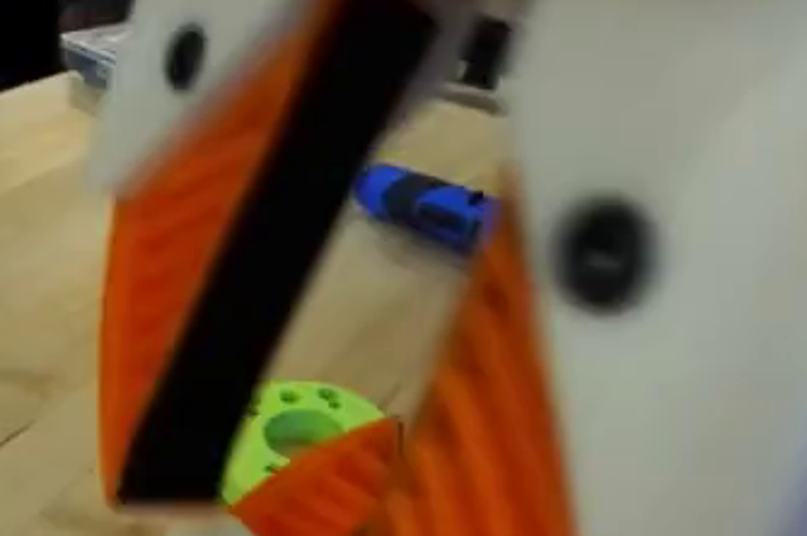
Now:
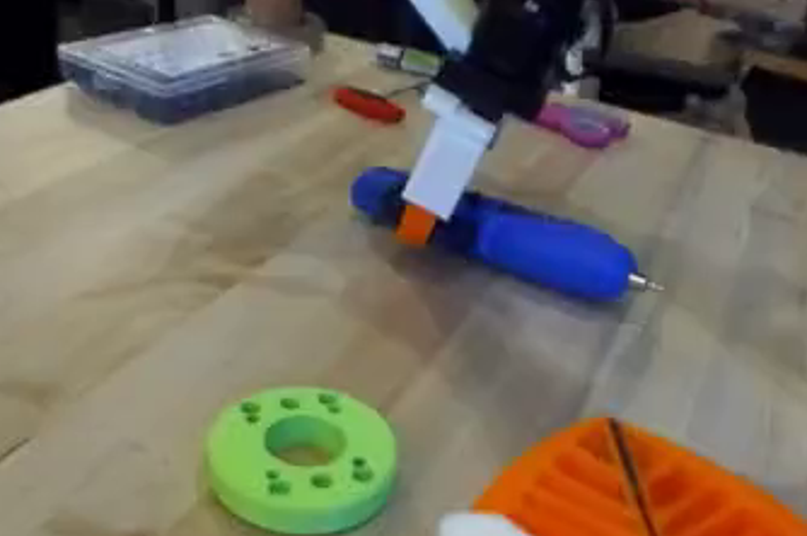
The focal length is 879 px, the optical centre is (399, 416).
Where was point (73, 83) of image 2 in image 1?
[76, 72]
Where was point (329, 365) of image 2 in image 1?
[332, 358]
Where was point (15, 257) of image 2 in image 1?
[16, 244]
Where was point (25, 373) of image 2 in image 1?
[24, 360]
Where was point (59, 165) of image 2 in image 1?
[60, 153]
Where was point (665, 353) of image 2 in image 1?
hidden
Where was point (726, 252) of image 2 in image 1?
hidden
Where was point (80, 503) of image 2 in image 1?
[78, 491]
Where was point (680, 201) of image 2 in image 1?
hidden
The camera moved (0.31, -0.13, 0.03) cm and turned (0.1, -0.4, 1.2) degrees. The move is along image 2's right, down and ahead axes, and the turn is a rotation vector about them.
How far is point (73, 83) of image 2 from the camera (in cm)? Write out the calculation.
Match in image 1: (76, 72)
Lens distortion: small
With the camera's turn undone = (76, 72) rotated by (-0.1, 0.4, -1.2) degrees = (76, 81)
Parallax in x = 76 − 73 = 3 px, too small to triangulate
Depth ≈ 78.3 cm
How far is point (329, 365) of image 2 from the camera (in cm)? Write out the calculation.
Match in image 1: (332, 358)
Lens distortion: small
With the camera's turn undone = (332, 358) rotated by (-0.1, 0.4, -1.2) degrees = (337, 361)
Parallax in x = 337 − 329 = 8 px, too small to triangulate
Depth ≈ 49.5 cm
